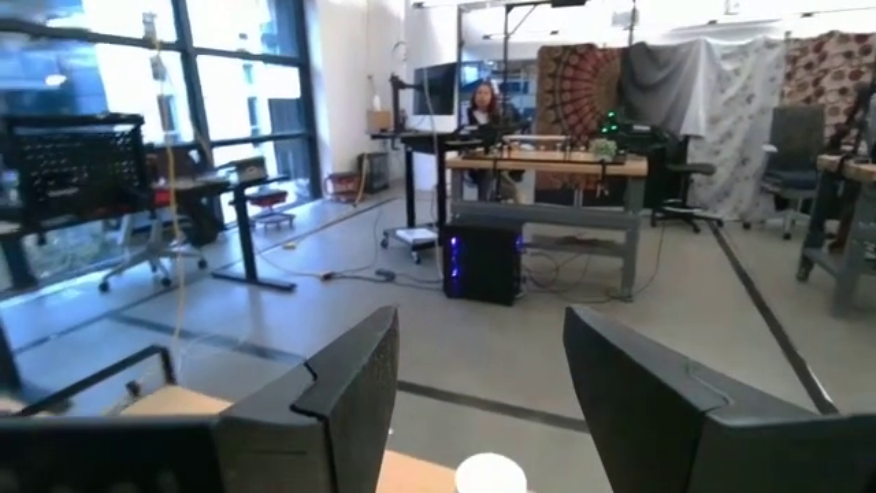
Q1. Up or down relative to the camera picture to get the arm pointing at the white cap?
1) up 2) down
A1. 2) down

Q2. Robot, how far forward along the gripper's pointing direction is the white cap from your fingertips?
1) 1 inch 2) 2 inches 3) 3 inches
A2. 1) 1 inch

